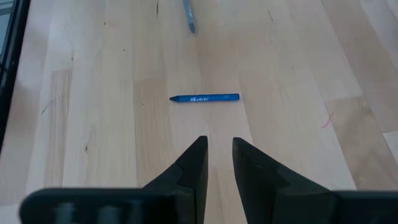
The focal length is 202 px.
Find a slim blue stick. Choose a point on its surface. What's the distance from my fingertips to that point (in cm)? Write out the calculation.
Where the fingertips would meet: pixel (217, 145), depth ≈ 10.9 cm
Slim blue stick: pixel (205, 98), depth ≈ 25.2 cm
Ahead = object depth − fingertip depth = 25.2 − 10.9 = 14.3 cm
Right of the fingertips ≈ -0.1 cm
Down from the fingertips ≈ -3.3 cm
Total distance = √(ahead² + right² + down²) = √(14.3² + (-0.1)² + (-3.3)²) = 14.7 cm
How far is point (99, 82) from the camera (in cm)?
27.8
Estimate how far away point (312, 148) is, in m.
0.222
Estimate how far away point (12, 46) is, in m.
0.308
